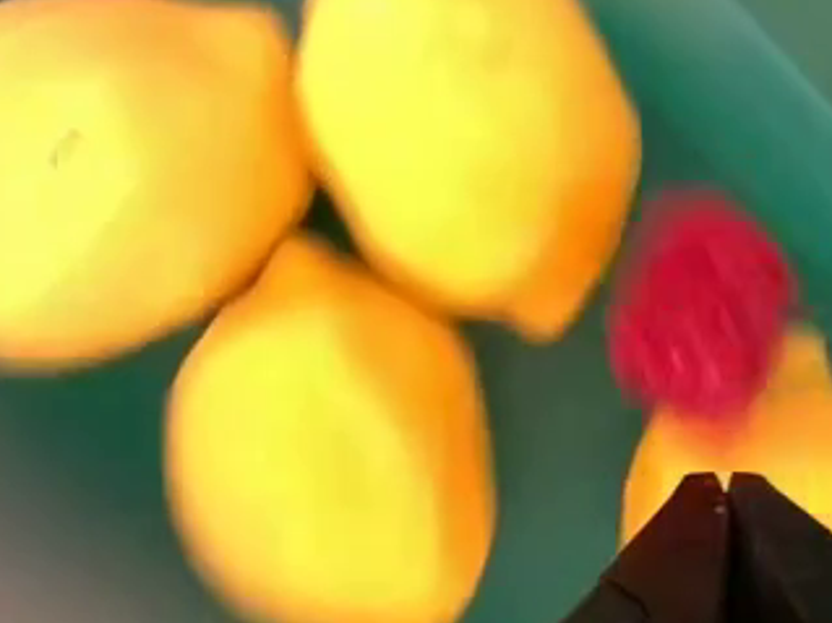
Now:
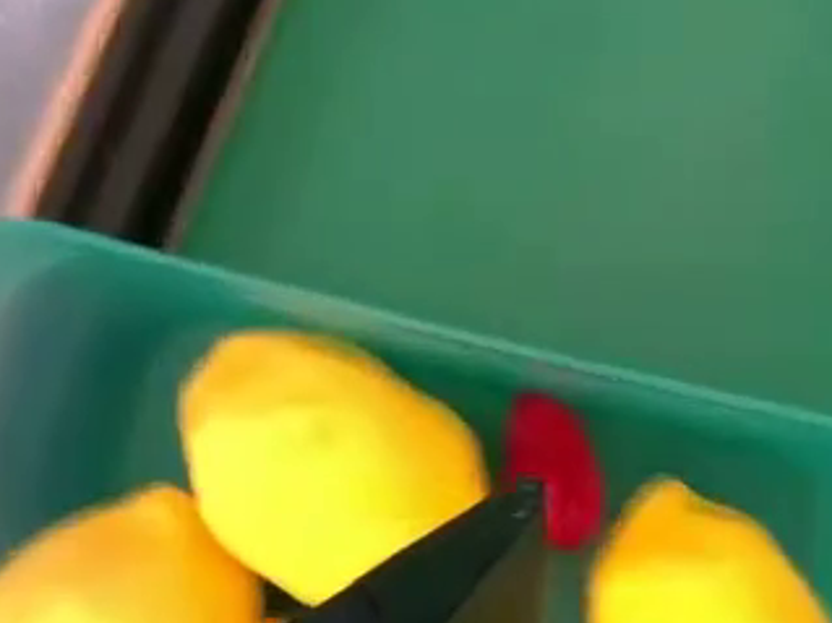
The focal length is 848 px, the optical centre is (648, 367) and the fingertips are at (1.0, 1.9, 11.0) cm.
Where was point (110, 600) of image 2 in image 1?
[149, 107]
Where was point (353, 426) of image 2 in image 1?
[527, 64]
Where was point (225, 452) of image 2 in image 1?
[359, 15]
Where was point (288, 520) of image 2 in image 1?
[397, 141]
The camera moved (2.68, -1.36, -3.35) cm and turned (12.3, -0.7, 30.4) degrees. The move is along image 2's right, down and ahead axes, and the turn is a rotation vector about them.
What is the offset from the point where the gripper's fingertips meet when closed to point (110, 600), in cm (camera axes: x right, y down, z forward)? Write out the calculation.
Match in image 1: (149, 107)
Lens distortion: small
Without the rotation = (149, 107) rotated by (-12.3, 0.7, -30.4) degrees = (151, 566)
Parallax in x = 151 - 110 = 41 px
Pixels from centre = 151 - 648 = -497 px
Depth = (focal length * move right - pixels from centre * move ahead) / parallax = (848 * 2.68 - (-497) * (-3.35)) / 41 = (2272.64 - 1664.95) / 41 = 607.69 / 41 = 14.8 cm
Right of the camera ~ -9.5 cm
Down from the camera ~ 4.2 cm
From the fingertips = (right, down, depth) - fingertips = (-9.5, 4.2, 14.8) - (1.0, 1.9, 11.0) = (-10.5, 2.3, 3.8) cm
Would the fingertips close on that exact spot? no
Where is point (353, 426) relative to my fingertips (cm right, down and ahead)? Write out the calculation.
Match in image 1: (527, 64)
Lens distortion: small
Without the rotation = (527, 64) rotated by (-12.3, 0.7, -30.4) degrees = (457, 344)
Parallax in x = 457 - 353 = 104 px
Pixels from centre = 457 - 648 = -191 px
Depth = (focal length * move right - pixels from centre * move ahead) / parallax = (848 * 2.68 - (-191) * (-3.35)) / 104 = (2272.64 - 639.85) / 104 = 1632.79 / 104 = 15.7 cm
Right of the camera = (x - centre x) * depth / focal length = (353 - 648) * 15.7 / 848 = -5.5 cm
Down from the camera = (y - centre y) * depth / focal length = (426 - 367) * 15.7 / 848 = 1.1 cm
From the fingertips = (right, down, depth) - fingertips = (-5.5, 1.1, 15.7) - (1.0, 1.9, 11.0) = (-6.5, -0.8, 4.7) cm
Would the fingertips close on that exact spot? no
